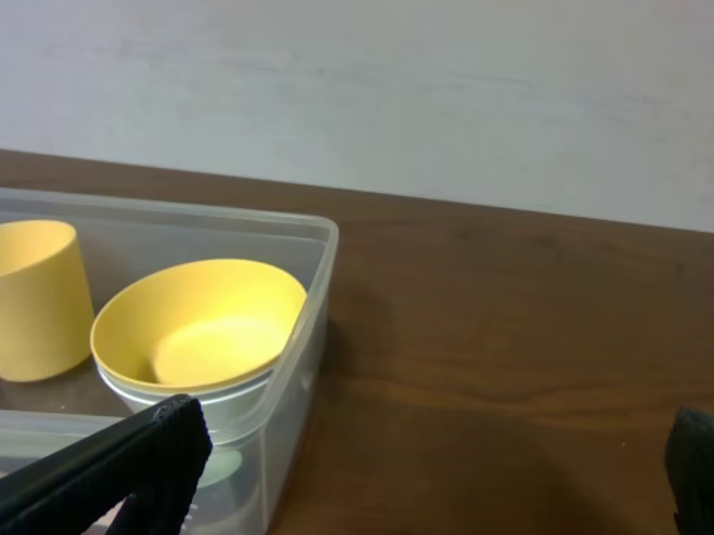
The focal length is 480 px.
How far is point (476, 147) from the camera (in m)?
0.571
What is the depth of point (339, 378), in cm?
34.0
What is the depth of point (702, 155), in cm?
55.1
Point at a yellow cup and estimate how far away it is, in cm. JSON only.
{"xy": [26, 311], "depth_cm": 27.9}
